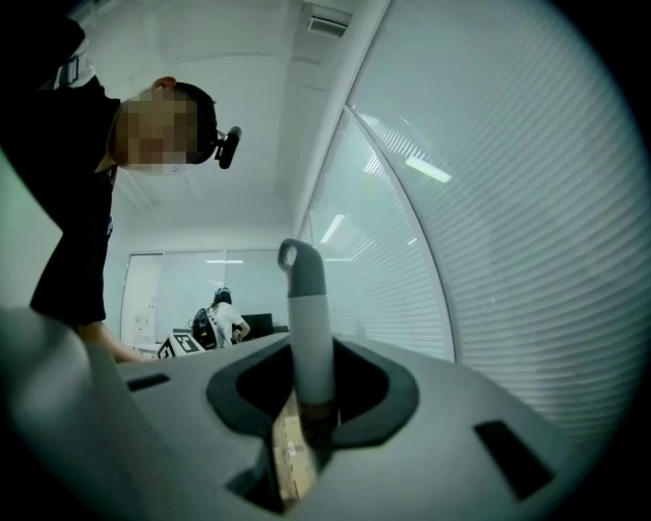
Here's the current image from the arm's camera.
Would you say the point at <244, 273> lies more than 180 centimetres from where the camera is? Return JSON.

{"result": true}

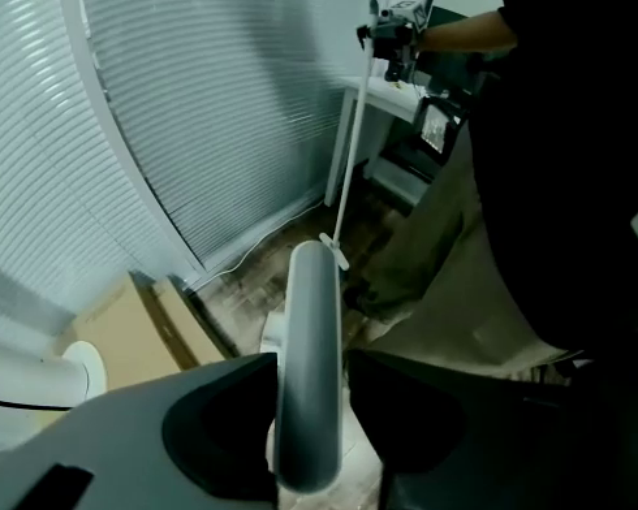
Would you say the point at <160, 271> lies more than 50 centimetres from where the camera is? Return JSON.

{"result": true}

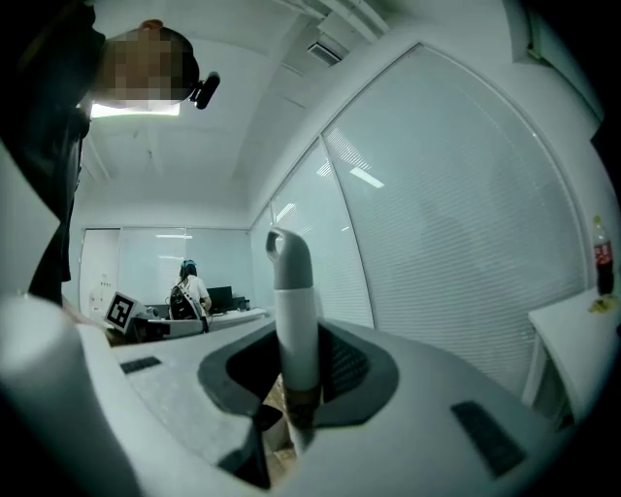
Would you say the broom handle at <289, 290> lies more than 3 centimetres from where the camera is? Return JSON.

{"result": true}

